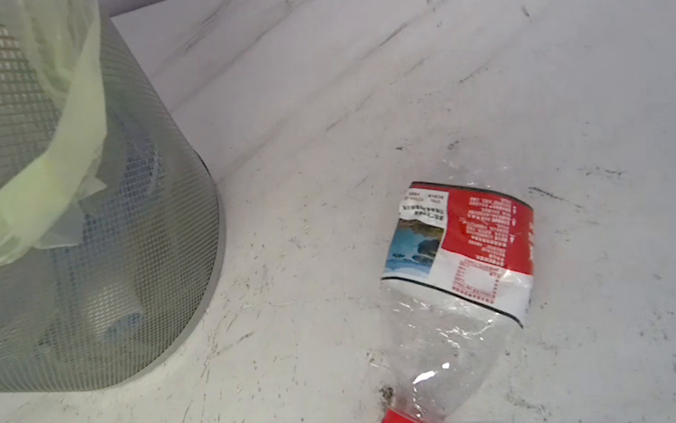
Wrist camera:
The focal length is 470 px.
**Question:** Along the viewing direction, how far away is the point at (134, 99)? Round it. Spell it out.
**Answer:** Nine inches.

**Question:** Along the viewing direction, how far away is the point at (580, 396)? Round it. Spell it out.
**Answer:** Twelve inches.

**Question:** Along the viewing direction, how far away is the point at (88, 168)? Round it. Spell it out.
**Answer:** Six inches.

